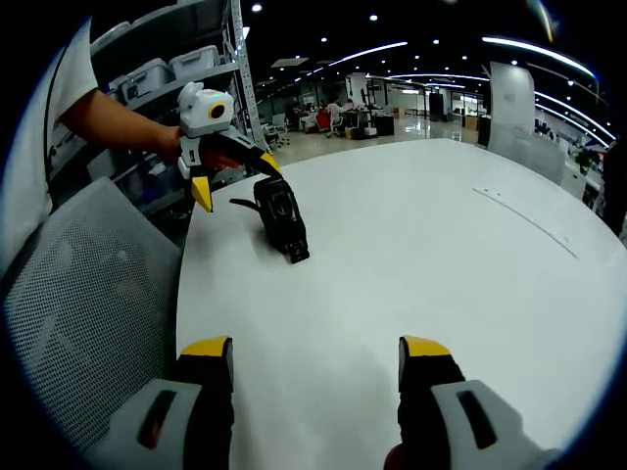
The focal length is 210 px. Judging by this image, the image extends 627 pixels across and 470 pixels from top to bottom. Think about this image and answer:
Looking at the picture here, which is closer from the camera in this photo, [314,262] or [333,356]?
[333,356]

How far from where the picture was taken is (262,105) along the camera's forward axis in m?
4.952

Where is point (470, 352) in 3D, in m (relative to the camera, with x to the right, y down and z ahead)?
(0.131, 0.095, 0.122)

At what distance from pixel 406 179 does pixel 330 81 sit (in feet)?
20.963

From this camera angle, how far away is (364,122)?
3.871 metres

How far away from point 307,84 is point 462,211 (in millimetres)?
6523

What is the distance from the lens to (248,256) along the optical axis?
272 mm

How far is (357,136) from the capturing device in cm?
395.1

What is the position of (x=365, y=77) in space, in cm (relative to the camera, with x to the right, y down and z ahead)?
(139.9, -474.5, 449.7)

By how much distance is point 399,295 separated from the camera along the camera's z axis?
0.189m

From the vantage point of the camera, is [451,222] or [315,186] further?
[315,186]

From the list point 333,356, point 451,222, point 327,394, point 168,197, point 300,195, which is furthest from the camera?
point 168,197

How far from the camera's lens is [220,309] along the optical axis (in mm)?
202

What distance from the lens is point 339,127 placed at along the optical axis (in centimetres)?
425.3

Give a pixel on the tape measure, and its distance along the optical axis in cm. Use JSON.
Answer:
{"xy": [282, 218], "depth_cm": 24.1}

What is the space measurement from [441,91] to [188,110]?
6944 mm

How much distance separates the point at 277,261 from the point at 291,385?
5.99 inches

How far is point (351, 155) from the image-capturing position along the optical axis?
610mm
